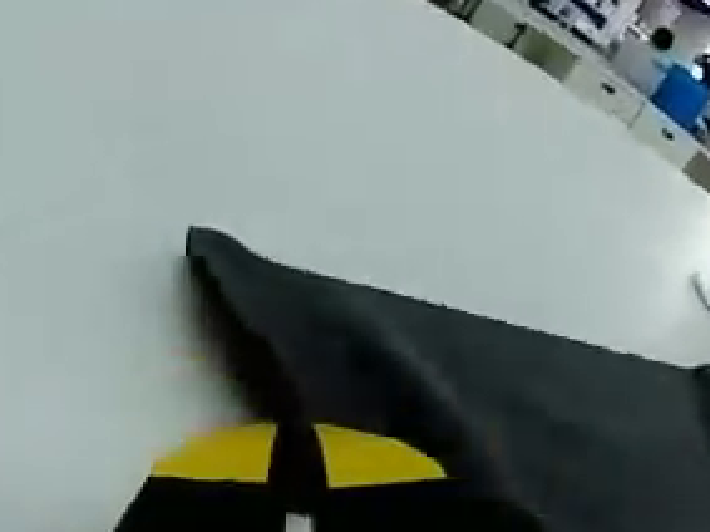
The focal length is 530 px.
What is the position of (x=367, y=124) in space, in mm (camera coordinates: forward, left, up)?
(330, -9, 90)

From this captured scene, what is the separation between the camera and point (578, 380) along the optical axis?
23.4 cm

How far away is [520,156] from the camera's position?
43.5cm

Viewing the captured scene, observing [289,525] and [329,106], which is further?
[329,106]

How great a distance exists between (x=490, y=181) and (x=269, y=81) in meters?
0.166

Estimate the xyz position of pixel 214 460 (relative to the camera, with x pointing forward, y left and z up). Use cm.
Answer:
(9.5, 2.6, -3.8)

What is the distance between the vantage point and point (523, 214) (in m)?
0.346

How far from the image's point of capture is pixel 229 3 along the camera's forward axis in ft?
1.277

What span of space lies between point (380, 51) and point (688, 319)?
1.211ft

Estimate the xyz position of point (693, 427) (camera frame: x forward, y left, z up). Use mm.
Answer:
(254, -200, -100)

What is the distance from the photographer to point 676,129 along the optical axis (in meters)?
2.093

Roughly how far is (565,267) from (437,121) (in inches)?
6.01

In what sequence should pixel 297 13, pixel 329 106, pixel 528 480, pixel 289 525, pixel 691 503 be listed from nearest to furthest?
1. pixel 289 525
2. pixel 528 480
3. pixel 691 503
4. pixel 329 106
5. pixel 297 13

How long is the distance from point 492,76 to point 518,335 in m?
0.478

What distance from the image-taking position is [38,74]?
0.683ft

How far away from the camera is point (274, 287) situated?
0.567 feet

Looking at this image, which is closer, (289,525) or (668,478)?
(289,525)

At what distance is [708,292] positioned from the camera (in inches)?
17.78

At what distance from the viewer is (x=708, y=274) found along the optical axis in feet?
1.650

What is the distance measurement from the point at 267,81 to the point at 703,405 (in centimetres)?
34.9

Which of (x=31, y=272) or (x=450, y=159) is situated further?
(x=450, y=159)

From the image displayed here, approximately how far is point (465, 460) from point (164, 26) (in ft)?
1.007

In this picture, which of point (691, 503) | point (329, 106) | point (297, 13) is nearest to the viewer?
point (691, 503)
